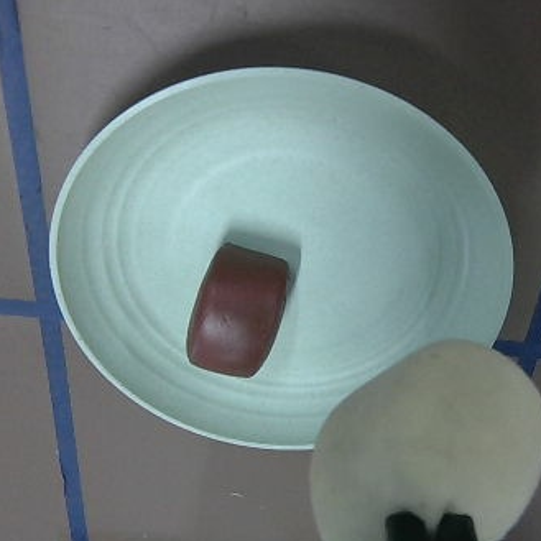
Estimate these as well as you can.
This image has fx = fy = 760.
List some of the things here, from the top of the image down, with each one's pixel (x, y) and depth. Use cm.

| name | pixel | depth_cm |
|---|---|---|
| light green plate | [403, 242] | 34.6 |
| dark red cylindrical object | [234, 324] | 32.2 |

